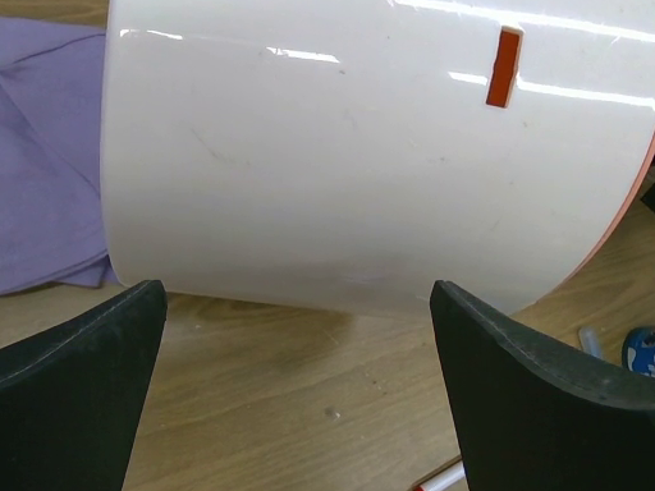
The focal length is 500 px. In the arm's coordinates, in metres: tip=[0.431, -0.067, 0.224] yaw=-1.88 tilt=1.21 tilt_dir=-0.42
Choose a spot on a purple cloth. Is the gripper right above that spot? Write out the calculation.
Purple cloth: pixel (3, 92)
Where the gripper would land: (220, 350)
Gap right in the picture: about -0.144 m
Gap up in the picture: about 0.144 m
Picture right, in the arm's axes = (cos(yaw), sin(yaw)) = (cos(-1.88), sin(-1.88)) = (-0.304, -0.953)
Picture up, in the arm's axes = (-sin(yaw), cos(yaw)) = (0.953, -0.304)
Move = gap right * picture right + gap up * picture up = -0.144 * (-0.304, -0.953) + 0.144 * (0.953, -0.304) = (0.181, 0.093) m
Goal = tip + move = (0.431, -0.067) + (0.181, 0.093) = (0.612, 0.026) m
Length of the move = sqrt(0.181^2 + 0.093^2) = 0.203 m
Lined up (within 0.02 m)? 0.203 >= 0.02, so no
